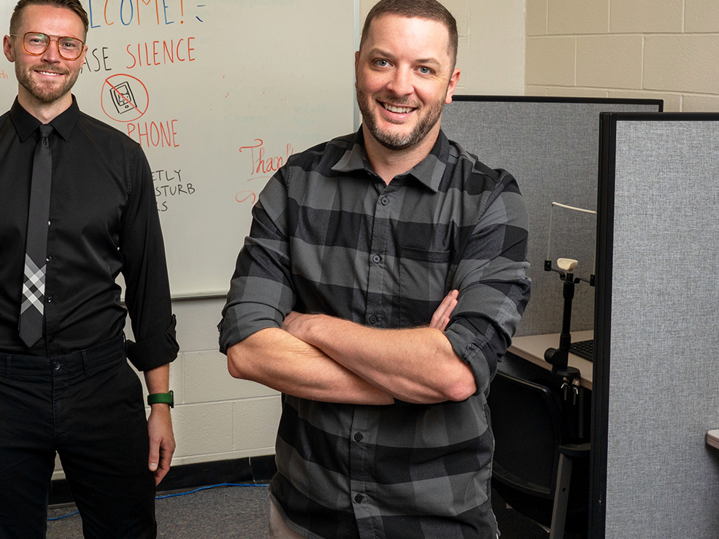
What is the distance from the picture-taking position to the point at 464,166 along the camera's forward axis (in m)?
1.41

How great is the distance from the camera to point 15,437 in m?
1.84

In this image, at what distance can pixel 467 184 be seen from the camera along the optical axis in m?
1.39

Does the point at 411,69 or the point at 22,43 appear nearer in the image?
the point at 411,69

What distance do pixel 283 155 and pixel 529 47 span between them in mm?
1177

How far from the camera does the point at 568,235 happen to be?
9.18 feet

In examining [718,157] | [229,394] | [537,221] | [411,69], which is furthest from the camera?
[229,394]

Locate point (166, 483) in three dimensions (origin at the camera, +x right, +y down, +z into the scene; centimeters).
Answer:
(-75, 83, 325)

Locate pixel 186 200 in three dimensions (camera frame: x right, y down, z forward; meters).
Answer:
(-0.65, -0.26, 3.12)

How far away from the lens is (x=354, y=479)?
52.3 inches

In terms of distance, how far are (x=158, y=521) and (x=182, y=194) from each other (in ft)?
3.91

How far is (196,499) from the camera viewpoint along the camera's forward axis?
3.20 meters

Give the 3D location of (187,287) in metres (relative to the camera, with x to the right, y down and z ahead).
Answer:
(-0.65, 0.07, 3.17)

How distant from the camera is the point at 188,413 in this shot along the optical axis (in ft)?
10.8

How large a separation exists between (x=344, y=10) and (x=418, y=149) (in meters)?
2.01

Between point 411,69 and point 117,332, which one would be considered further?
point 117,332

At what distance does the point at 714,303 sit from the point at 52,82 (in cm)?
156

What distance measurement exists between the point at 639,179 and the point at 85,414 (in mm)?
1311

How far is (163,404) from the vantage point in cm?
204

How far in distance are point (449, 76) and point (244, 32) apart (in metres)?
1.91

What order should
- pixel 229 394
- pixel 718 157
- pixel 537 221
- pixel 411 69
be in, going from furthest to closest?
pixel 229 394 → pixel 537 221 → pixel 718 157 → pixel 411 69

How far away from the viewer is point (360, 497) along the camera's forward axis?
1.32 meters

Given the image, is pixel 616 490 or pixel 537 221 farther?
pixel 537 221
